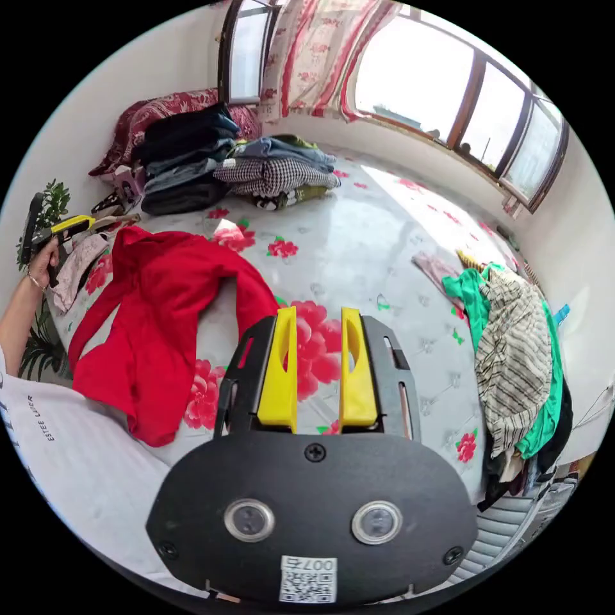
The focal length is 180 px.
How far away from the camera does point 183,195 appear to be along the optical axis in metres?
0.566

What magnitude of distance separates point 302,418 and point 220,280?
370 millimetres

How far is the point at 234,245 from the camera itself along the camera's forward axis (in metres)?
0.514

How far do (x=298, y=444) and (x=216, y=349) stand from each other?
36.1 cm

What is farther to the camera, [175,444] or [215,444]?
[175,444]

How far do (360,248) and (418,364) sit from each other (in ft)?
1.288

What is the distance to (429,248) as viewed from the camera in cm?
62.3

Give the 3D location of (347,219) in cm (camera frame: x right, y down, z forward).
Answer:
(15.9, -36.3, 64.4)

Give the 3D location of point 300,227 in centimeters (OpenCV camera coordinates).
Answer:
(-2.4, -29.3, 58.4)

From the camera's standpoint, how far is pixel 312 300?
43.5 centimetres

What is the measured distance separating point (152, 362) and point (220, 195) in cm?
69.4

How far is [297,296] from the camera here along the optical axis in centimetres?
43.6

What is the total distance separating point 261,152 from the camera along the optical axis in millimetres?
398

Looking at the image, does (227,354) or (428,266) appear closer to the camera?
(227,354)

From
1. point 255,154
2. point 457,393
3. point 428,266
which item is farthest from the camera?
point 428,266

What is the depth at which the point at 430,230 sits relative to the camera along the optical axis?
71.4 cm

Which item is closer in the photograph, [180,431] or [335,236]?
[180,431]

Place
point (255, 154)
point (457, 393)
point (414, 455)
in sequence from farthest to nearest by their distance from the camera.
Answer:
point (255, 154)
point (457, 393)
point (414, 455)

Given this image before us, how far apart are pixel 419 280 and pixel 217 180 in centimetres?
87.2

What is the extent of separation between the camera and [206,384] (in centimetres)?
31.2

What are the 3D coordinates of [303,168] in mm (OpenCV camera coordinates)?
(-13, -498, 511)

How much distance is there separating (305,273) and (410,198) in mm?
998

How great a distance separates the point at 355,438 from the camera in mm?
46
